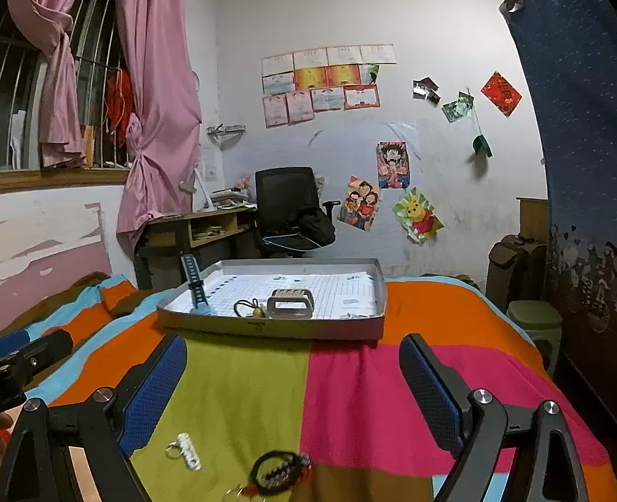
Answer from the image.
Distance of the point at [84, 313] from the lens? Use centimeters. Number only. 74.3
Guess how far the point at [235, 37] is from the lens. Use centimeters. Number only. 206.8
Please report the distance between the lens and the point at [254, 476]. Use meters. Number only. 0.223
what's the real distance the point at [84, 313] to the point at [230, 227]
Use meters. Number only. 1.048
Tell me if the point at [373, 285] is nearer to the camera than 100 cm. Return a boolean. True
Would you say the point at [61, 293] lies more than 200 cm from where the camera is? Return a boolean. False
